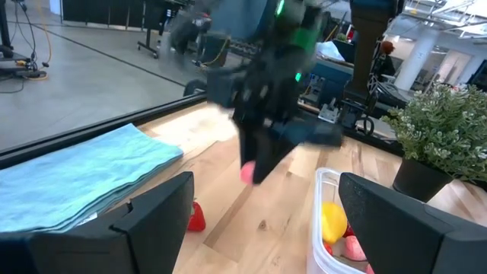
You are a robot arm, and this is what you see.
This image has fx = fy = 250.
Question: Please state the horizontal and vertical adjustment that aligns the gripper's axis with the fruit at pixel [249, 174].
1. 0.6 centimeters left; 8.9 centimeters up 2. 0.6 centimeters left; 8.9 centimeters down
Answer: 2

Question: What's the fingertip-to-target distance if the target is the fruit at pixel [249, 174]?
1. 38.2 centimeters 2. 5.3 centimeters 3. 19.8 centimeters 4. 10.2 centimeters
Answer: 3

